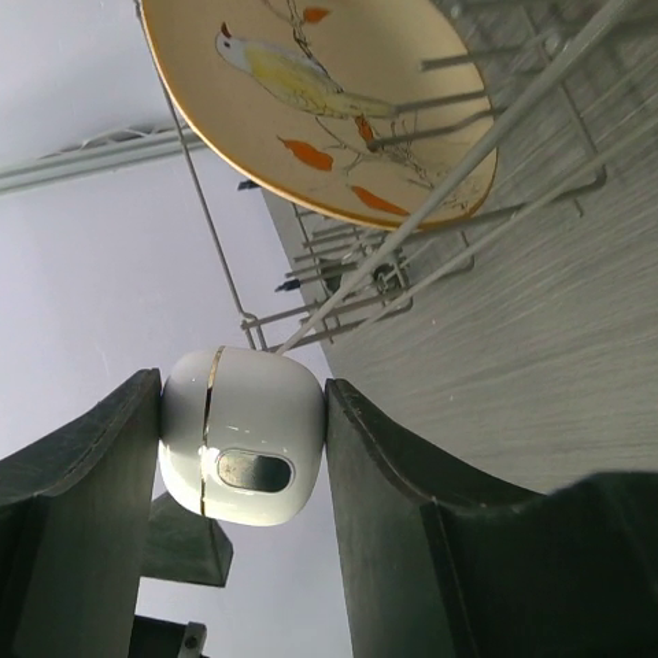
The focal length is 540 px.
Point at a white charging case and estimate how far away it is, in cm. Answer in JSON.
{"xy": [243, 410], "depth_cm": 13.3}
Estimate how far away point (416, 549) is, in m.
0.065
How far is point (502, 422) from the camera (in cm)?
43.0
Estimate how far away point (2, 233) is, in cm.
79.1
